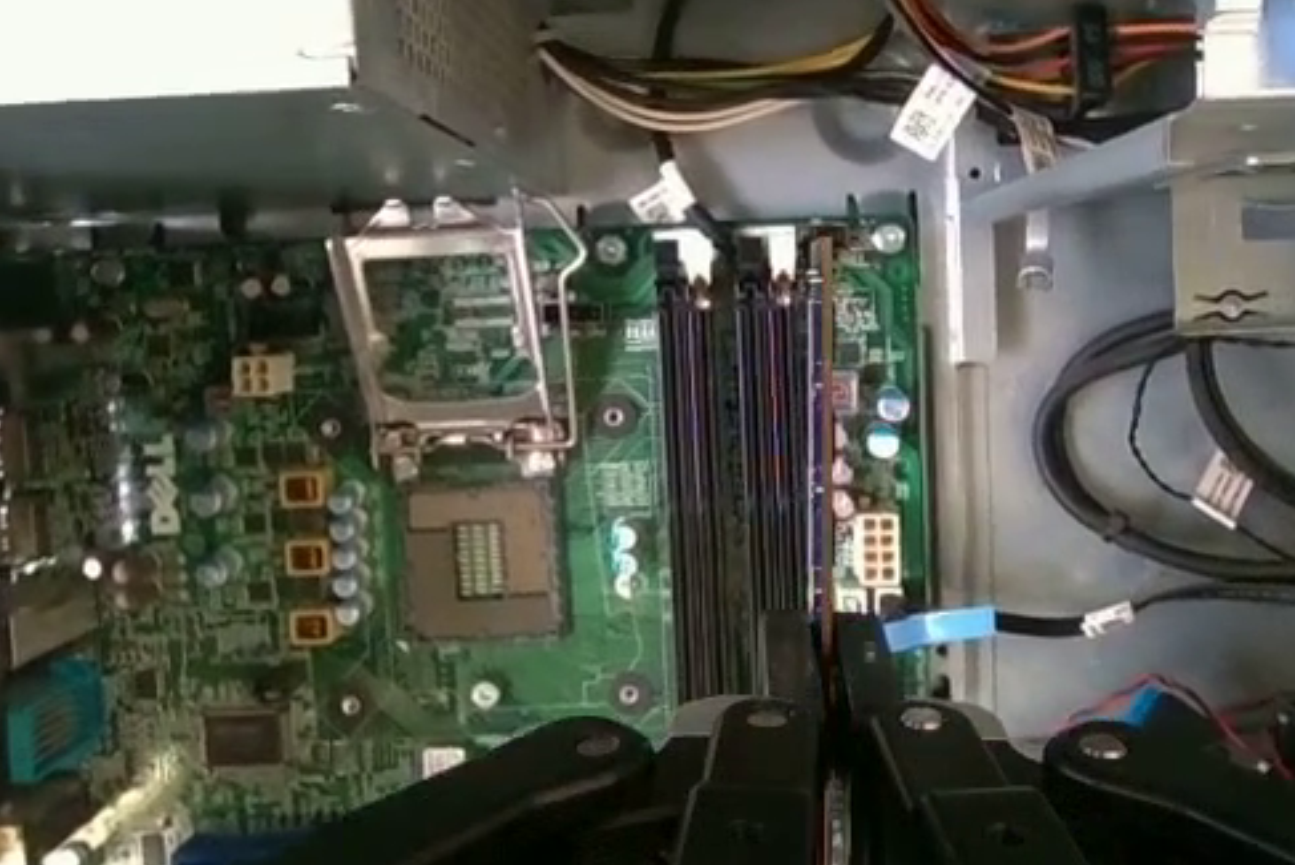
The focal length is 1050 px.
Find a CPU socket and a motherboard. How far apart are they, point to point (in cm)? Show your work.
CPU socket: pixel (471, 568), depth ≈ 27.8 cm
Motherboard: pixel (216, 512), depth ≈ 27.0 cm
Gap across the image ≈ 6.6 cm
Depth gap = 27.8 − 27.0 = 0.8 cm
Distance = √(gap across the image² + depth gap²) = √(6.6² + 0.8²) = 6.6 cm
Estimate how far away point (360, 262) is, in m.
0.252
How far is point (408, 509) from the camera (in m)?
0.276
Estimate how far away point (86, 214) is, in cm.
27.1
